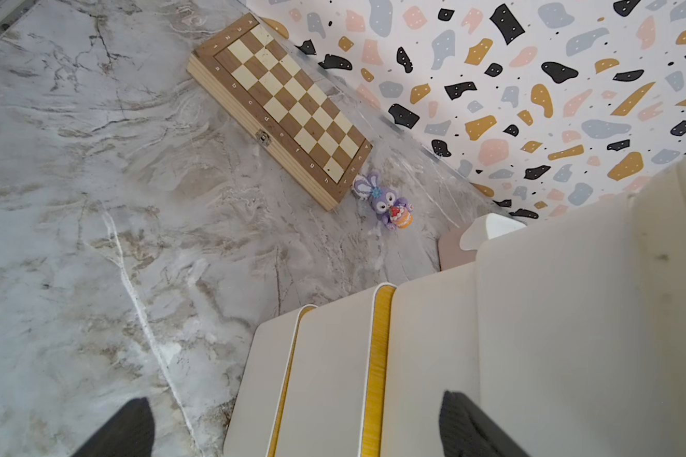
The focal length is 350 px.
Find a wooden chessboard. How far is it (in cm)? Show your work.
Pixel: (241, 66)
Endpoints: (215, 36), (353, 177)
Size in the image = √((353 − 215)² + (177 − 36)²) = 197 px
True size ≈ 23.5 cm
Depth = focal length × true size ÷ size in the image = 350 × 23.5 ÷ 197 = 41.8 cm
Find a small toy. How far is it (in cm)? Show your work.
Pixel: (390, 206)
Endpoints: (358, 175), (408, 225)
Size in the image = √((408 − 358)² + (225 − 175)²) = 71 px
True size ≈ 9.4 cm
Depth = focal length × true size ÷ size in the image = 350 × 9.4 ÷ 71 = 46.3 cm
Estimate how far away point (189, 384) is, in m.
0.31
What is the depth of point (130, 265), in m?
0.32
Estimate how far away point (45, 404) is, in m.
0.26
